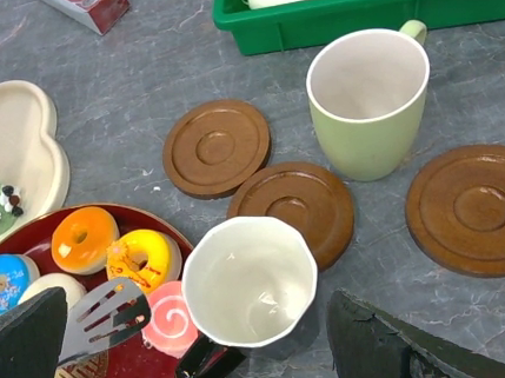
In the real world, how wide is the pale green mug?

0.076 m

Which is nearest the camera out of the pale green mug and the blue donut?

the pale green mug

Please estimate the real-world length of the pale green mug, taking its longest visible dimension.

0.112 m

